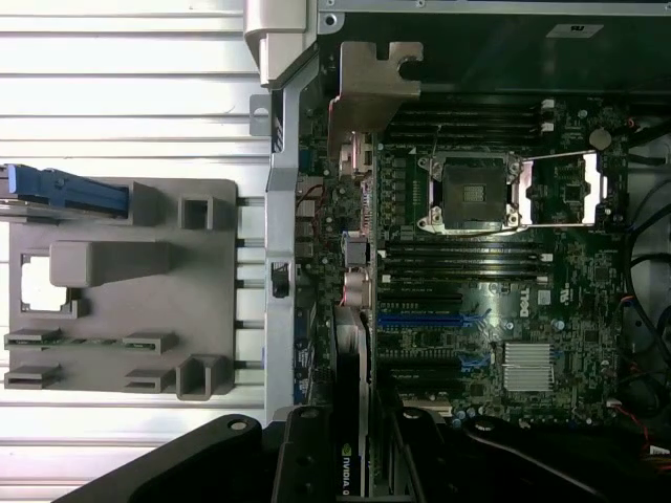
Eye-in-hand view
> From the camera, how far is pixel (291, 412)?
Approx. 0.112 m
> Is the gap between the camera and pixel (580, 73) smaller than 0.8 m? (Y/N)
Y
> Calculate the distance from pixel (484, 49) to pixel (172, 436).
Approx. 0.434 m
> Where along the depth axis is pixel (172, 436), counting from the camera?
Approx. 0.404 m
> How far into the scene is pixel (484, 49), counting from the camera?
Approx. 0.287 m
